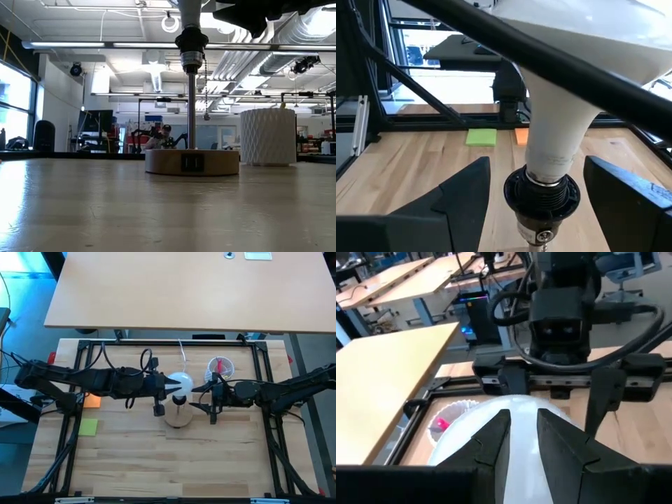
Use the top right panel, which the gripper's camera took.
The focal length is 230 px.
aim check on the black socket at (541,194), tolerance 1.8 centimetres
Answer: No.
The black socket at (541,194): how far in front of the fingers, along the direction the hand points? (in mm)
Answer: About 20 millimetres.
